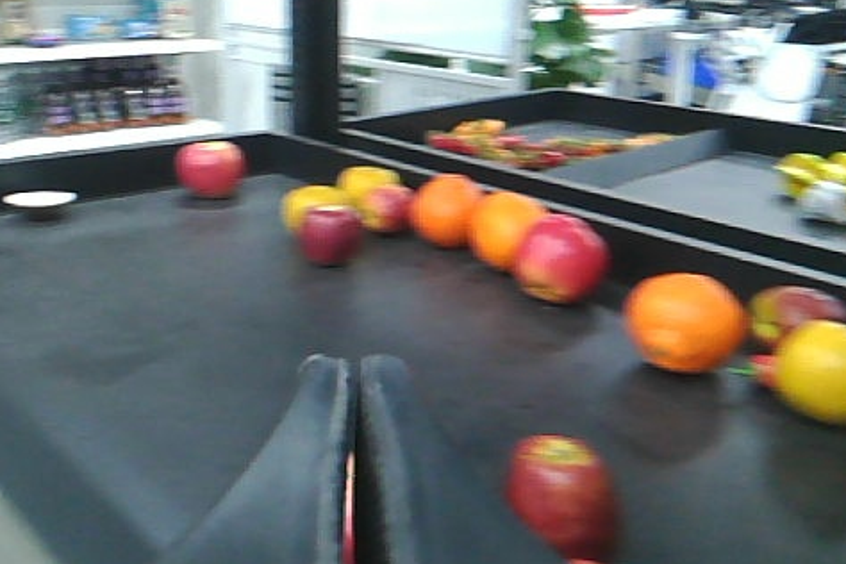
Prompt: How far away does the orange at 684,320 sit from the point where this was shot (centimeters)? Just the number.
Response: 77.6

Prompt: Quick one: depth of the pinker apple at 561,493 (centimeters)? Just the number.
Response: 50.7

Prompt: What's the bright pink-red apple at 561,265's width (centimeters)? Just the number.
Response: 9.1

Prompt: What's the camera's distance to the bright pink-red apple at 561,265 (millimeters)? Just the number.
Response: 931

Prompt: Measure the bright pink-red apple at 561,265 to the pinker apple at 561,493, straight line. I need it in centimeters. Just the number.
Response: 44.6

